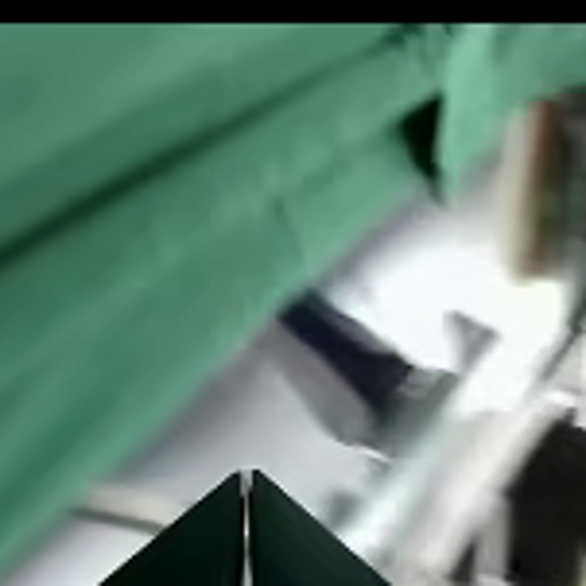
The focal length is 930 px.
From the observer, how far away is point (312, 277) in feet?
1.367

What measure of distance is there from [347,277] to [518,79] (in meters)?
0.154

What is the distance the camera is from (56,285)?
281 millimetres

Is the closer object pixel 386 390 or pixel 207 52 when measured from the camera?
pixel 207 52

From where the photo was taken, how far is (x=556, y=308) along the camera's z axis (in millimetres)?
737

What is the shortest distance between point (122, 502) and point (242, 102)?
0.524 ft

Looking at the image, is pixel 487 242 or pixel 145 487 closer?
pixel 145 487

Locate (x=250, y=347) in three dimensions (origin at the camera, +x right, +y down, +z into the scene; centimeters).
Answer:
(-1.8, 2.3, 40.0)

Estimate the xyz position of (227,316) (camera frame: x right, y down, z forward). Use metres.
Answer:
(-0.026, 0.009, 0.363)

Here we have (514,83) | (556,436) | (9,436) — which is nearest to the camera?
(9,436)

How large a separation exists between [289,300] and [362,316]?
0.277 ft

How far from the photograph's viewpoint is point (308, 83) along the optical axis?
350 millimetres

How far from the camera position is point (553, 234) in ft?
2.265

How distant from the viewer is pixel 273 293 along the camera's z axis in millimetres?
384

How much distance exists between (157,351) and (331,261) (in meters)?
0.120

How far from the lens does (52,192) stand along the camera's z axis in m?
0.267

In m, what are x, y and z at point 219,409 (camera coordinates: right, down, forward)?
(-0.032, 0.050, 0.398)

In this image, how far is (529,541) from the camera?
73.3 centimetres

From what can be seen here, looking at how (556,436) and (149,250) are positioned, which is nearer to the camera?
(149,250)

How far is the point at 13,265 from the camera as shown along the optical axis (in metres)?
0.264

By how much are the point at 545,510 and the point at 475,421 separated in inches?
4.18

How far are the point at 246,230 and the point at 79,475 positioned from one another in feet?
0.359

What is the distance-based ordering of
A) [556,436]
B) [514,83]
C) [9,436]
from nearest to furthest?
1. [9,436]
2. [514,83]
3. [556,436]
